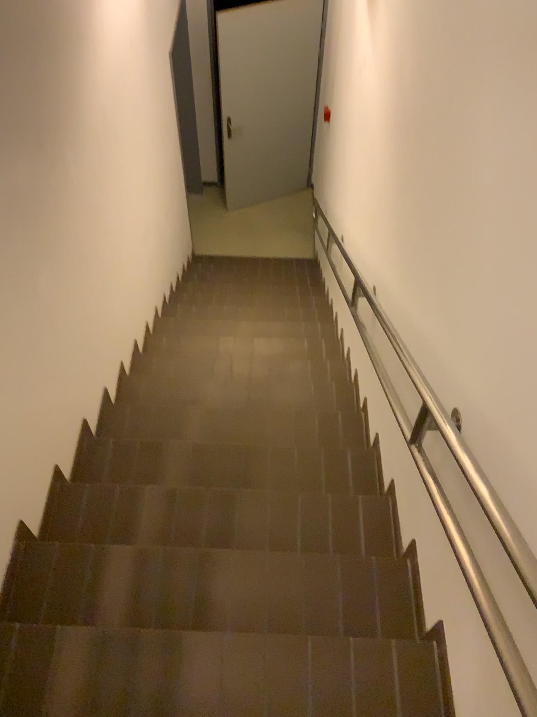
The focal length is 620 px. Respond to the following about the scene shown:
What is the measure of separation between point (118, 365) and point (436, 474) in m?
1.92

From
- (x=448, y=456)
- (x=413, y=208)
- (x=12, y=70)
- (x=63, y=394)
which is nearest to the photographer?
(x=448, y=456)

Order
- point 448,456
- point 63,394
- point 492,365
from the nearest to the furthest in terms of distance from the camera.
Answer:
point 492,365, point 448,456, point 63,394

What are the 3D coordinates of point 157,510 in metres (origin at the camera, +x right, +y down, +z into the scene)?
(-0.39, 0.52, 2.17)

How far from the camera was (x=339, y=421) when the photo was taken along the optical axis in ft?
9.32

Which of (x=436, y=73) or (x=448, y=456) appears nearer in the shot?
(x=448, y=456)

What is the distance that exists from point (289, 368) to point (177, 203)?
1.96 metres

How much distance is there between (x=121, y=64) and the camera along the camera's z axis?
2.96m

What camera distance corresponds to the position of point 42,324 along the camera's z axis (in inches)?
79.1

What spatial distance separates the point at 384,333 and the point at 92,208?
1.28 meters

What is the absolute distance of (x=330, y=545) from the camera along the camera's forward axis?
6.60 ft

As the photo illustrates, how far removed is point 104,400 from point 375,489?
1.26 metres

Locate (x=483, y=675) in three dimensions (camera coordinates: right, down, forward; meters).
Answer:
(0.44, 0.64, 1.29)

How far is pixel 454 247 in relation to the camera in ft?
5.03

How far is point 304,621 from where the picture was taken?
5.86 ft

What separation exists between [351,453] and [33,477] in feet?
4.11

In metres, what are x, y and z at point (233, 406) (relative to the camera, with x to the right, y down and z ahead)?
(-0.16, 0.23, 2.94)

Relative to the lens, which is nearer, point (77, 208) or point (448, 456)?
point (448, 456)

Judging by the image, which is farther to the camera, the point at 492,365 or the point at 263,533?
the point at 263,533

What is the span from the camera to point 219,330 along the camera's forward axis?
3.90 m

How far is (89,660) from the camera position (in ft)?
5.07

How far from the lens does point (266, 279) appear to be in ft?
16.3

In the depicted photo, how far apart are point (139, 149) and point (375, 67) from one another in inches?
51.9
